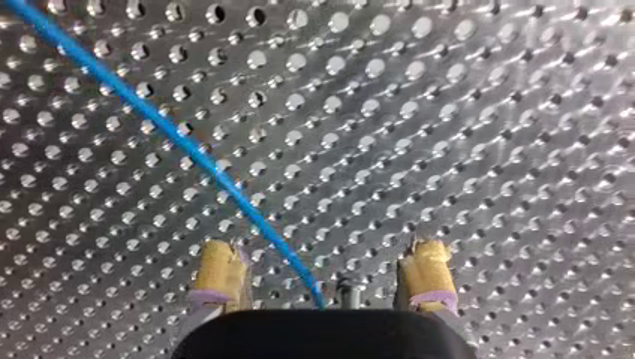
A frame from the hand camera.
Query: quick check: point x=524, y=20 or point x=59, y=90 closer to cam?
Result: The closer one is point x=524, y=20.
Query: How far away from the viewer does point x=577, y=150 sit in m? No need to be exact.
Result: Roughly 0.24 meters from the viewpoint.
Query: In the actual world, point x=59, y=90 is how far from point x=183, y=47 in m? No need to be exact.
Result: Somewhere around 0.08 meters.
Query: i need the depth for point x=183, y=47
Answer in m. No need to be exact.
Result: 0.23 meters, roughly.
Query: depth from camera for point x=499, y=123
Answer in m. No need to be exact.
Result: It's 0.23 meters away.
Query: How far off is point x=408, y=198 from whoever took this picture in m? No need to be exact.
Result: Looks like 0.26 meters.
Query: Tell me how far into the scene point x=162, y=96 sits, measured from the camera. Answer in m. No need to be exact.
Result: 0.24 meters or so.
